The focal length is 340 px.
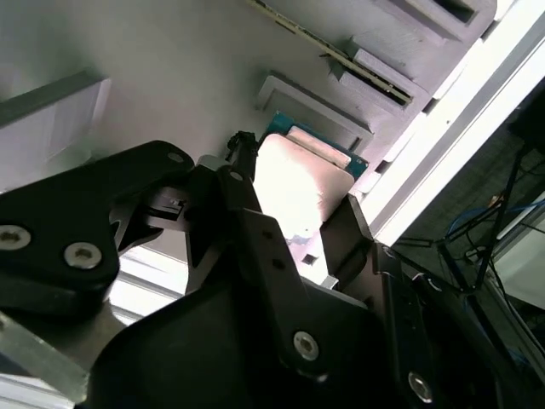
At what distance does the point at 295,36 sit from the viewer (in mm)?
152

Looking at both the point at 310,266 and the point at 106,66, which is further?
the point at 310,266

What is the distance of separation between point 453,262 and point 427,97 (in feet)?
3.359

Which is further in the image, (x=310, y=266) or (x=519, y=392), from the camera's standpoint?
(x=310, y=266)

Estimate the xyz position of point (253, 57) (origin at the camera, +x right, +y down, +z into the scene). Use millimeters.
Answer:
(-8, -68, 158)

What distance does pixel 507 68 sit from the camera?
161 mm

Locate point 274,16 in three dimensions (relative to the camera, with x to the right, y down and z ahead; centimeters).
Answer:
(0.1, -7.4, 13.5)

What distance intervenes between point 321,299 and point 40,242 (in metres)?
0.064

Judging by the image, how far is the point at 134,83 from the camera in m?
0.166

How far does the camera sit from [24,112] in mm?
117

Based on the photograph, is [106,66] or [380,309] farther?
[106,66]

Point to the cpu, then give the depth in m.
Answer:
[289,199], 0.149 m

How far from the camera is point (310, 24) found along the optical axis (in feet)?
0.489

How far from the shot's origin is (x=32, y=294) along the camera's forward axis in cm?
5.8

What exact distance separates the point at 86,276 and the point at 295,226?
0.105m

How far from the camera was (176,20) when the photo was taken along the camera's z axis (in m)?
0.151

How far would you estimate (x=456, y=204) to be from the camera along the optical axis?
1165 millimetres

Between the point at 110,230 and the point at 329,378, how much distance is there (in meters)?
0.055
